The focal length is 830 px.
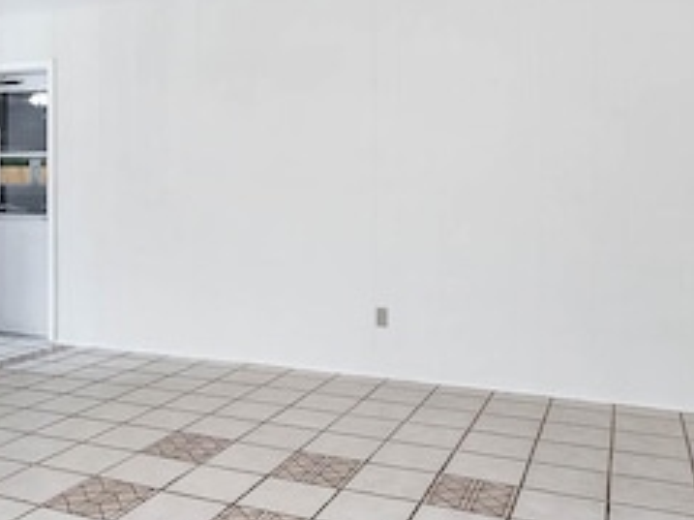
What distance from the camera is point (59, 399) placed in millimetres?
4288

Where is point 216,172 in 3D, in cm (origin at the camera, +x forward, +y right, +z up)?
(529, -87, 58)

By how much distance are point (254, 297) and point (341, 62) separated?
5.14 feet

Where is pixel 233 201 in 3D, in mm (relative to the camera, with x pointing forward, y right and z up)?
(5274, -752, 385)

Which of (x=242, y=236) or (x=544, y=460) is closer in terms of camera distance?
(x=544, y=460)

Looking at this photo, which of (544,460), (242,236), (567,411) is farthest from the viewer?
(242,236)

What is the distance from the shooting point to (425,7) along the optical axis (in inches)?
186

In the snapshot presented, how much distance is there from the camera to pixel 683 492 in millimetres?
3313

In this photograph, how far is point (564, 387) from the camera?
467cm

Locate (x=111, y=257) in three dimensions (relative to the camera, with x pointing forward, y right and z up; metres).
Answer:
(5.59, -1.65, 0.03)

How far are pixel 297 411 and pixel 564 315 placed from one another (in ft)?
5.00

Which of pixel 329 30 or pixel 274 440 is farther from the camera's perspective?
pixel 329 30

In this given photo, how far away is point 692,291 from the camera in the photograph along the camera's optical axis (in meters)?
4.45

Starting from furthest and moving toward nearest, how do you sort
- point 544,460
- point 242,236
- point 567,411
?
1. point 242,236
2. point 567,411
3. point 544,460

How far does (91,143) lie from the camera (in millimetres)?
5567

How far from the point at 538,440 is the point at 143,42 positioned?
11.4 feet

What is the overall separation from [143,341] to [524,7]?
10.5 feet

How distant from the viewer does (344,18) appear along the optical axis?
4909 millimetres

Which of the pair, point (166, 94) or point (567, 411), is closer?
point (567, 411)

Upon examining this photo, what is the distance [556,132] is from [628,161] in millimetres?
384

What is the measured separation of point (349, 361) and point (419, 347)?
0.44m

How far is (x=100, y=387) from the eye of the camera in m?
4.57

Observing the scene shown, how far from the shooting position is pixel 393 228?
16.1ft
